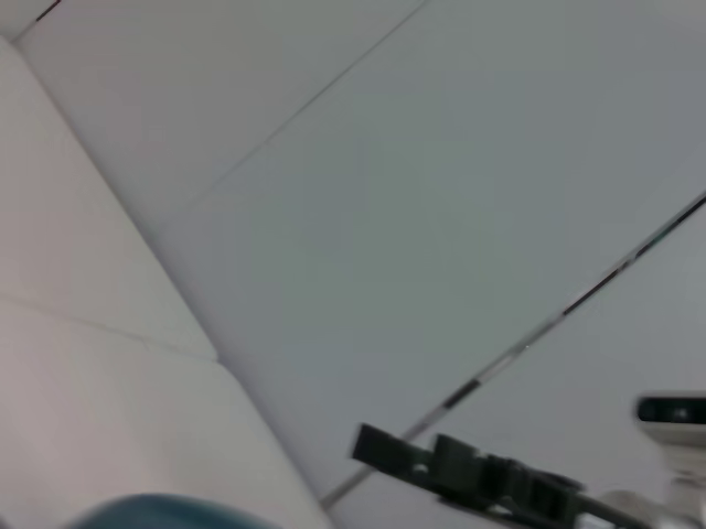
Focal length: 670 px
What's the distance to the point at (599, 311) from the camera position? Roughly is fine. Answer: 67 centimetres
Work out how far the point at (238, 218) is from the camera's viewpoint. Roughly is fine. Answer: 81 centimetres
Estimate the camera's range to the point at (238, 504). Roughly is fine. Answer: 52 centimetres
Find the distance between the point at (491, 172) and the camera. Roughly is fine. Answer: 73 centimetres
